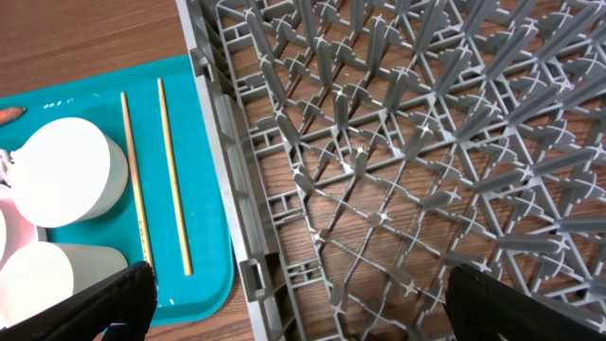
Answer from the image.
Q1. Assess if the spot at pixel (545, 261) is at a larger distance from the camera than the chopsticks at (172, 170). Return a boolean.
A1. False

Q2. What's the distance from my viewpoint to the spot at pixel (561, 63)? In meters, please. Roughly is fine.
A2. 0.30

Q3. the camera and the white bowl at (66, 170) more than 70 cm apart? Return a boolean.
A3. False

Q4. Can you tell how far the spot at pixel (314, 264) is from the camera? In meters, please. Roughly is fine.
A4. 0.31

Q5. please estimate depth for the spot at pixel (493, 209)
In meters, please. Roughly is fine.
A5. 0.29

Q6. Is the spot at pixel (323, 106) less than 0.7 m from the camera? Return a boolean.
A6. True

